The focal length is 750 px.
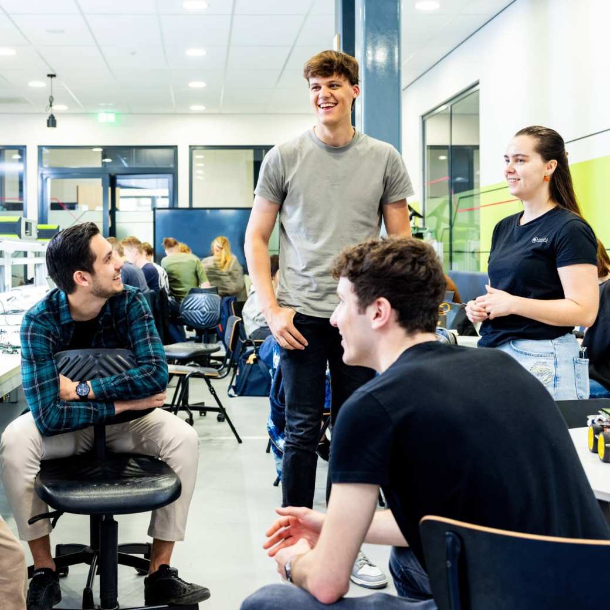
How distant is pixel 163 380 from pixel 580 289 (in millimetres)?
1291

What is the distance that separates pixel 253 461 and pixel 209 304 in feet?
9.85

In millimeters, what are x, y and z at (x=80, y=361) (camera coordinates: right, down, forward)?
(-689, 172, 2297)

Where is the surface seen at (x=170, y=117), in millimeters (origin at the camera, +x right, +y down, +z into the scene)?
(-2131, -2989, 11922)

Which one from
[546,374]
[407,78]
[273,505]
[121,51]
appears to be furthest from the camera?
[407,78]

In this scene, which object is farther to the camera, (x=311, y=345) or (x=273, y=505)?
(x=273, y=505)

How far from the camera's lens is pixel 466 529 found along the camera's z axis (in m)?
0.92

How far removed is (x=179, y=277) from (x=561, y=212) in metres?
6.85

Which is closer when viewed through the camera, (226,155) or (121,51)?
(121,51)

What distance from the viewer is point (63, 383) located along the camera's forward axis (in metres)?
2.26

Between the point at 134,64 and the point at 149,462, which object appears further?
the point at 134,64

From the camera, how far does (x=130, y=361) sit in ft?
7.72

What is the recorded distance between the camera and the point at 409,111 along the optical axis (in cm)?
1041

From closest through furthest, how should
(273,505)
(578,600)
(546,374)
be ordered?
1. (578,600)
2. (546,374)
3. (273,505)

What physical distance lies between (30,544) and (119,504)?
17.3 inches

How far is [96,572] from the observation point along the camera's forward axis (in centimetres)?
253

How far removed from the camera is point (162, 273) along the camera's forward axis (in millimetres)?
7945

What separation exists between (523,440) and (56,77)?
31.0 feet

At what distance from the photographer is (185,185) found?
39.3ft

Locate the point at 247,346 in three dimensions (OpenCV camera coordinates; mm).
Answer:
(-403, 295, 5277)

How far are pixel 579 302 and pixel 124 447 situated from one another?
4.86ft

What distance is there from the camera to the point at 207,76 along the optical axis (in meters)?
9.40

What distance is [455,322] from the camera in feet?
15.2
